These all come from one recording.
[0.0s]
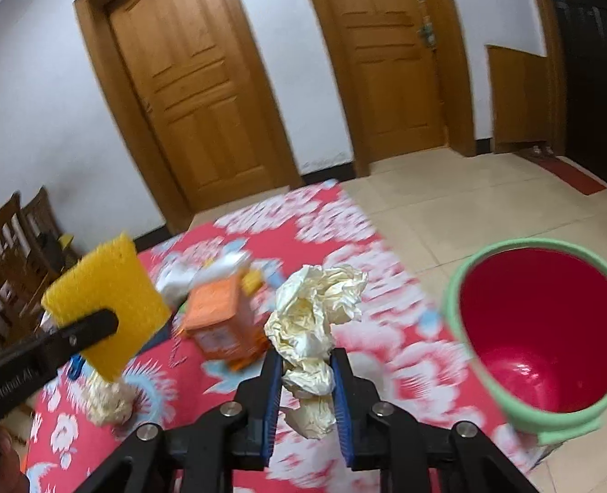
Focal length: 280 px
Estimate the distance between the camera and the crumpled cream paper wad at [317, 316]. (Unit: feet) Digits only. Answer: 0.4
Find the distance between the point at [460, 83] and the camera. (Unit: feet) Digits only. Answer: 4.9
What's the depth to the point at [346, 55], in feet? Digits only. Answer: 4.6
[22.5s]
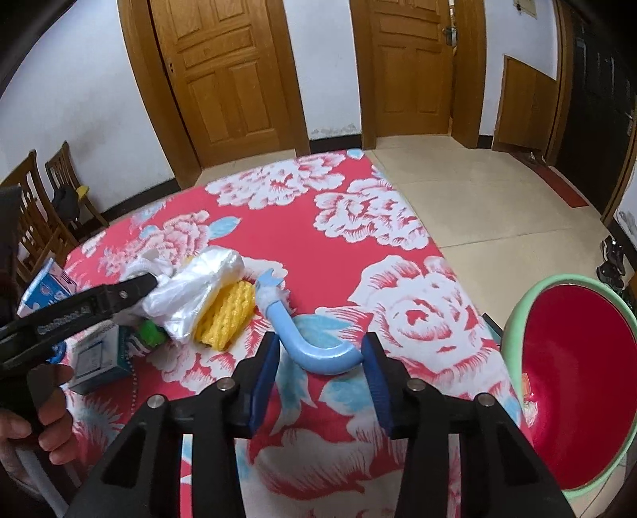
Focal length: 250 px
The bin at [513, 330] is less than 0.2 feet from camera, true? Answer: no
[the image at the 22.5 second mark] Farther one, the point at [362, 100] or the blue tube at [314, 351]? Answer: point at [362, 100]
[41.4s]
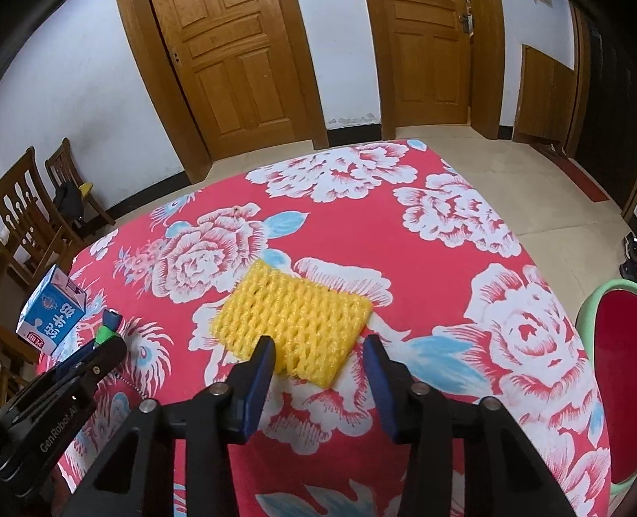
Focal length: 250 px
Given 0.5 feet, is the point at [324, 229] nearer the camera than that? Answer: no
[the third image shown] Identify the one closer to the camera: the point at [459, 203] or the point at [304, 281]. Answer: point at [304, 281]
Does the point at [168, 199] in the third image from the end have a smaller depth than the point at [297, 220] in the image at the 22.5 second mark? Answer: no
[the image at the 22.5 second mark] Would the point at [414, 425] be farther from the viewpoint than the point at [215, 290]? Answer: no
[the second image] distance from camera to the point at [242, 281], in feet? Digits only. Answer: 0.5
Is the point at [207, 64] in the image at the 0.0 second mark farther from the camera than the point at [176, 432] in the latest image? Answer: yes
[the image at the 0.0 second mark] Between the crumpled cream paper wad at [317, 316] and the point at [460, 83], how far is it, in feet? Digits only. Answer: 7.0
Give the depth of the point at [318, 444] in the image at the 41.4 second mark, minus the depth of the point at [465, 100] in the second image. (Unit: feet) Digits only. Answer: -3.8
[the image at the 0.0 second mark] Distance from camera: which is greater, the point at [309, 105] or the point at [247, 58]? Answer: point at [309, 105]
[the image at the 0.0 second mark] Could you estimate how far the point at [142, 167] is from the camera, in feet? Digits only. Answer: 5.1
